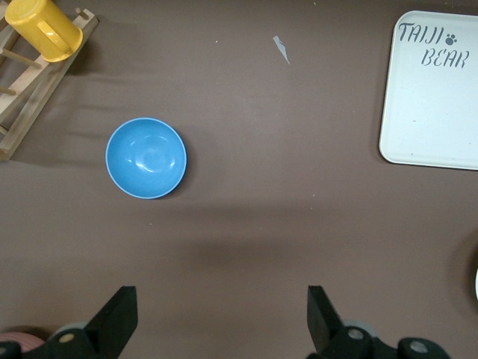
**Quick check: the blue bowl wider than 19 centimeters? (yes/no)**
No

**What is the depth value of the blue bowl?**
The depth is 51.3 centimeters.

